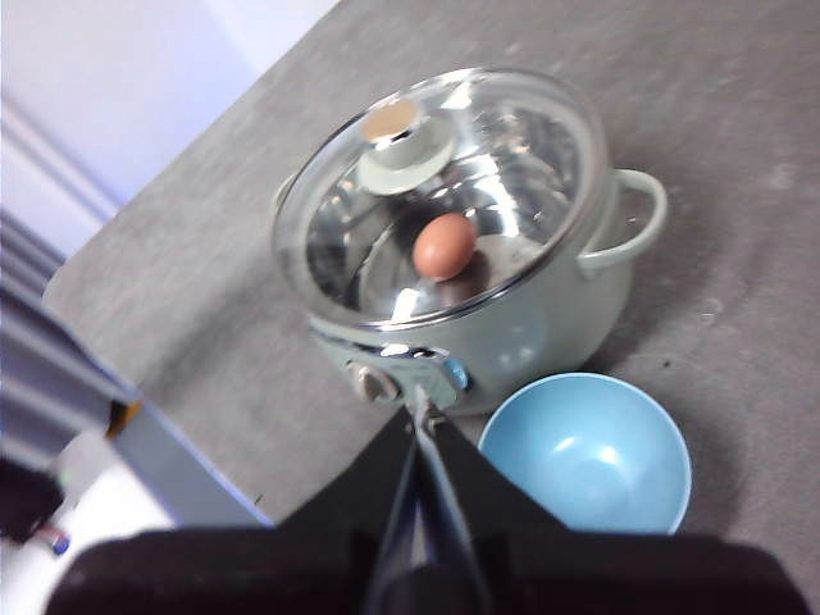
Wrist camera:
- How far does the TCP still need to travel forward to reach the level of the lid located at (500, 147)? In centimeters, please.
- 35.1 centimeters.
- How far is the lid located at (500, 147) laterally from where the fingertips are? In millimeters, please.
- Right: 64 millimeters.
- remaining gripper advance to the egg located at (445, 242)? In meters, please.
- 0.305 meters.
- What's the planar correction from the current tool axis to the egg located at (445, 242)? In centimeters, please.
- Right: 2.0 centimeters / down: 4.0 centimeters.
